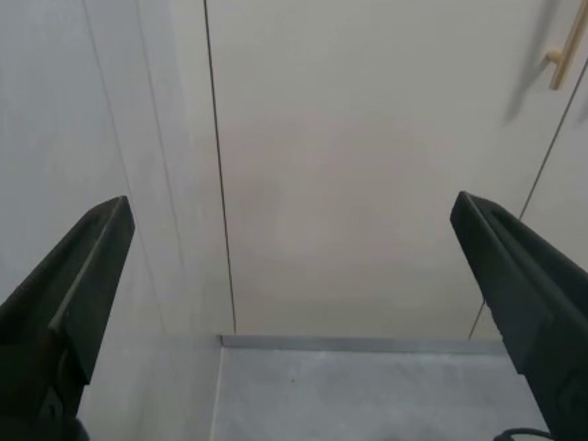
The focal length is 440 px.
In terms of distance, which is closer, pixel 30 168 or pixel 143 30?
pixel 30 168

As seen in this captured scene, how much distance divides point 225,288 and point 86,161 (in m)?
0.433

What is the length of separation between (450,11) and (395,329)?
1.565 feet

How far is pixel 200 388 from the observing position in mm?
591

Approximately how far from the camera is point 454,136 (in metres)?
0.517

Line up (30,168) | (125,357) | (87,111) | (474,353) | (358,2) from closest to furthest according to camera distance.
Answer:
(30,168), (87,111), (125,357), (358,2), (474,353)

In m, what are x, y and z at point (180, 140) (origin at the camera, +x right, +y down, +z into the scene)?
(-0.117, -0.082, 0.439)

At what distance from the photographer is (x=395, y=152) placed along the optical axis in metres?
0.524

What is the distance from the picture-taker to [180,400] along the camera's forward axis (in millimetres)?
475

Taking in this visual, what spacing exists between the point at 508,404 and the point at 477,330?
148 mm

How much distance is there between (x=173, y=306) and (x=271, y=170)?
19.9 cm

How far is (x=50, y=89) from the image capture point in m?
0.194

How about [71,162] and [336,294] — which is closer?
[71,162]

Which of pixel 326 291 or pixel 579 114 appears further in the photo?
pixel 326 291

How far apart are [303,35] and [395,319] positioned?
464 mm

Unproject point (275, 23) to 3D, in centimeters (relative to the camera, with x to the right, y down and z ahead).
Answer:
(-1.9, -19.3, 42.8)

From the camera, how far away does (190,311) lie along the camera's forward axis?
1.679ft

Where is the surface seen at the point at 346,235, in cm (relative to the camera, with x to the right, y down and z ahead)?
(6.9, 2.0, 59.5)

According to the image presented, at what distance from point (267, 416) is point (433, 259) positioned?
15.00 inches

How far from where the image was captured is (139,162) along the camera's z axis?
320 millimetres

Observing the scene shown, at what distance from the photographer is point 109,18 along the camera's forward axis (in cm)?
25.8

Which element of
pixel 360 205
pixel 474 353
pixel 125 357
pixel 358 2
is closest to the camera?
pixel 125 357

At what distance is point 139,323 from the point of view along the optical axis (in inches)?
13.08
